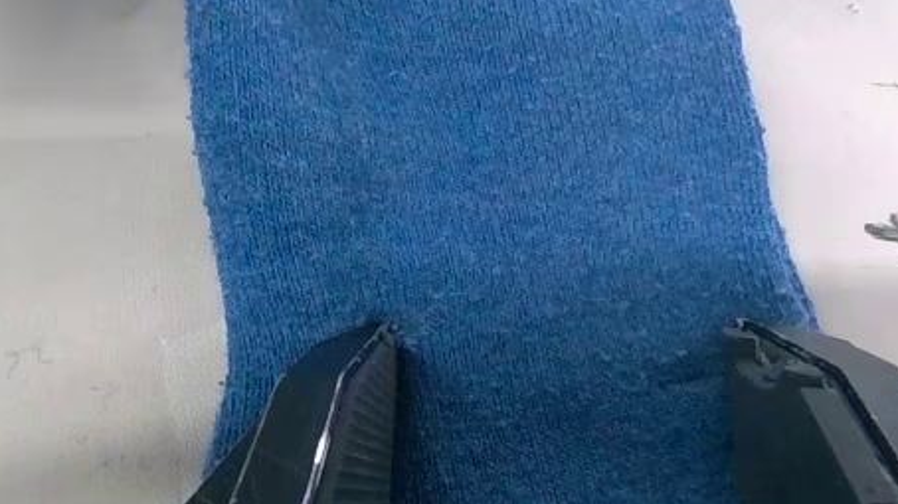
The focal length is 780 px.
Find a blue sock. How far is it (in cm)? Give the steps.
Position in the image: (475, 125)
Edges: (224, 287), (786, 253)
Span in the image = √((786 - 224)² + (287 - 253)²) = 563 px
Physical span ≈ 7.4 cm
Depth = focal length × physical span / span in the image = 780 × 7.4 / 563 = 10.3 cm
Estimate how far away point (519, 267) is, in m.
0.100
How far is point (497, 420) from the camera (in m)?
0.096
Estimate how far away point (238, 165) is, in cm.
10.2
